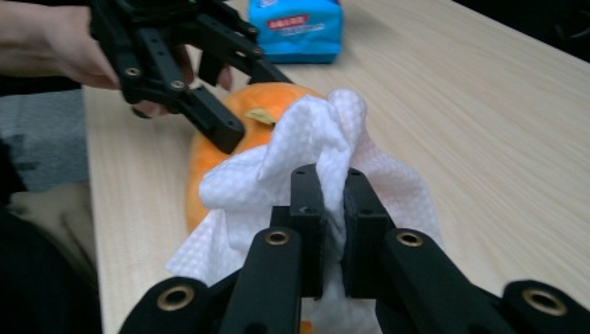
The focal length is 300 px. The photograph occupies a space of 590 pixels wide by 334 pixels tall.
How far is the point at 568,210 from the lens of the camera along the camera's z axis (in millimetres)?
244

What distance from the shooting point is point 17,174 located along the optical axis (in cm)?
41.8

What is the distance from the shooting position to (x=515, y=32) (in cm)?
45.6

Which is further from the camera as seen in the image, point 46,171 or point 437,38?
point 46,171

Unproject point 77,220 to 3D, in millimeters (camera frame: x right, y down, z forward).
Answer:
(-231, 57, 319)

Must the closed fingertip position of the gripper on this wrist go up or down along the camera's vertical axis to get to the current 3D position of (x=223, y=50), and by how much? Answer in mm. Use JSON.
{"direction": "up", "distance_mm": 87}

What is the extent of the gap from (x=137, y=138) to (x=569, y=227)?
1.243 feet

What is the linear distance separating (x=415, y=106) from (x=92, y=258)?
378 mm

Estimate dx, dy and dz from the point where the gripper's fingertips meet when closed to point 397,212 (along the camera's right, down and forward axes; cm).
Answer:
(3.2, 1.2, 0.8)

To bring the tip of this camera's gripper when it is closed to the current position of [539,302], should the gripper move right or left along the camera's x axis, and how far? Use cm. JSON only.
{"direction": "right", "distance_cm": 3.4}

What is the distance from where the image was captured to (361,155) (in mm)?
123

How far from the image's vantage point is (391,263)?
0.065 m

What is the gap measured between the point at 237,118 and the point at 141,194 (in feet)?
0.447

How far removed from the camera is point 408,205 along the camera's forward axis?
0.123 m

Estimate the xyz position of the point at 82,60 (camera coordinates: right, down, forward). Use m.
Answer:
(-0.147, -0.074, 0.208)

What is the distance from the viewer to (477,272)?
20.9 centimetres

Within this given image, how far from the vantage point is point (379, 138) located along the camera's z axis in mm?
296

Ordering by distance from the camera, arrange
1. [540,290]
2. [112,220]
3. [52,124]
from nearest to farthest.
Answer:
[540,290]
[112,220]
[52,124]

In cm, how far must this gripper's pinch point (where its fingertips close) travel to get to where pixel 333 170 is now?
1.7

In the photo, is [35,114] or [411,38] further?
[35,114]

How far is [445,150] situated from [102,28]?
0.938ft

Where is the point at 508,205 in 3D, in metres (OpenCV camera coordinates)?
(0.175, 0.031, 0.246)

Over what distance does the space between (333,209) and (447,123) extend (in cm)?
27.5

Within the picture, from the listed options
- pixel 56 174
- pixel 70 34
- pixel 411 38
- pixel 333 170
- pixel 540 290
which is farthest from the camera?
pixel 56 174

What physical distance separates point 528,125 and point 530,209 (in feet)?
0.381

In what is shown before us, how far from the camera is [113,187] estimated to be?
253 millimetres

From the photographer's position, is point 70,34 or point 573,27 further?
point 573,27
